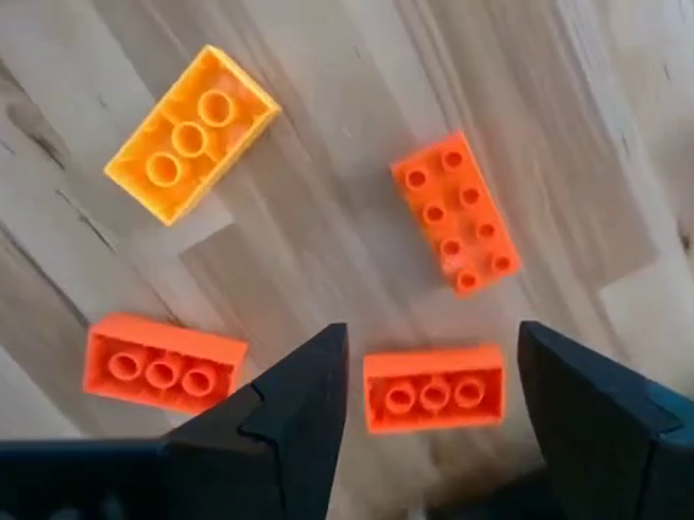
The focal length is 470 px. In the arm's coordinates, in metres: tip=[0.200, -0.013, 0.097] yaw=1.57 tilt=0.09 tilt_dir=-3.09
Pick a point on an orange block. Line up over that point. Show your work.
Orange block: at (214, 113)
Going straight down, the gripper lands at: (416, 237)
Error right in the picture ≈ -0.080 m
Error up in the picture ≈ 0.054 m
Picture right, in the arm's axes = (cos(yaw), sin(yaw)) = (cos(1.57), sin(1.57)) = (0.001, 1.000)
Picture up, in the arm's axes = (-sin(yaw), cos(yaw)) = (-1.000, 0.001)
Move = error right × picture right + error up × picture up = -0.080 × (0.001, 1.000) + 0.054 × (-1.000, 0.001) = (-0.054, -0.080) m
Goal = tip + move = (0.200, -0.013) + (-0.054, -0.080) = (0.146, -0.093) m
Length of the move = √((-0.054)² + (-0.080)²) = 0.097 m
Lined up before the move (within 0.02 m)? 0.097 ≥ 0.02, so no
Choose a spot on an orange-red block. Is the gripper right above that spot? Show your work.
Orange-red block: at (435, 389)
Going straight down, the gripper lands at: (416, 237)
Error right in the picture ≈ 0.010 m
Error up in the picture ≈ -0.071 m
Picture right, in the arm's axes = (cos(yaw), sin(yaw)) = (cos(1.57), sin(1.57)) = (0.001, 1.000)
Picture up, in the arm's axes = (-sin(yaw), cos(yaw)) = (-1.000, 0.001)
Move = error right × picture right + error up × picture up = 0.010 × (0.001, 1.000) + (-0.071) × (-1.000, 0.001) = (0.071, 0.010) m
Goal = tip + move = (0.200, -0.013) + (0.071, 0.010) = (0.271, -0.003) m
Length of the move = √(0.071² + 0.010²) = 0.072 m
Lined up (within 0.02 m)? 0.072 ≥ 0.02, so no
